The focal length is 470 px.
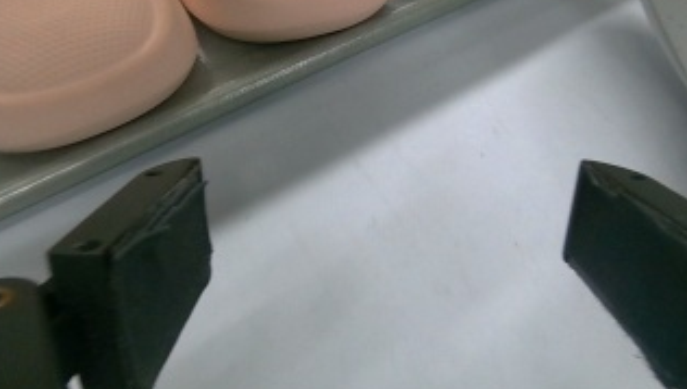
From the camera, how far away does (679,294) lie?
7.2cm

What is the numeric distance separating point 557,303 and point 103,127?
159mm

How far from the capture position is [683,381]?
0.072 m

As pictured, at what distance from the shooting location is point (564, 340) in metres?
0.148

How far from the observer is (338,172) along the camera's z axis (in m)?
0.172

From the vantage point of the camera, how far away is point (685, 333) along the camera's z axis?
0.234 ft

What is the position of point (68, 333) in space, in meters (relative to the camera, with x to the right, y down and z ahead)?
(-0.041, 0.021, 0.072)

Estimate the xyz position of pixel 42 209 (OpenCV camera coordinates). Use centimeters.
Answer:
(-9.8, 0.5, 15.6)

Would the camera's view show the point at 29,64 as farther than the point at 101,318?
Yes

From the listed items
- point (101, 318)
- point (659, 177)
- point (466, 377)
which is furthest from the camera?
point (659, 177)

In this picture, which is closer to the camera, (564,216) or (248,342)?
(248,342)

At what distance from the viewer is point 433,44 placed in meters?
0.209

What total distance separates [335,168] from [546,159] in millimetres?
83

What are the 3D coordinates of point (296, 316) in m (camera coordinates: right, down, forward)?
(-0.014, 0.037, 0.146)

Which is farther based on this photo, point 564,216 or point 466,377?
point 564,216

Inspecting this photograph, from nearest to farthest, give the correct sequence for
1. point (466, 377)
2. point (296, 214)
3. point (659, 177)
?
1. point (466, 377)
2. point (296, 214)
3. point (659, 177)

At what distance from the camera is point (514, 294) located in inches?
6.09

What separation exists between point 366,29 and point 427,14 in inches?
1.32

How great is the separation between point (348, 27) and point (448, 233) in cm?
9.7

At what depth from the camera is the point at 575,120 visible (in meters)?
0.194

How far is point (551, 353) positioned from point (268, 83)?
13.8cm

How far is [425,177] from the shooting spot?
0.572ft

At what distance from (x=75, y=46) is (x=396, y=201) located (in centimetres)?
11.5
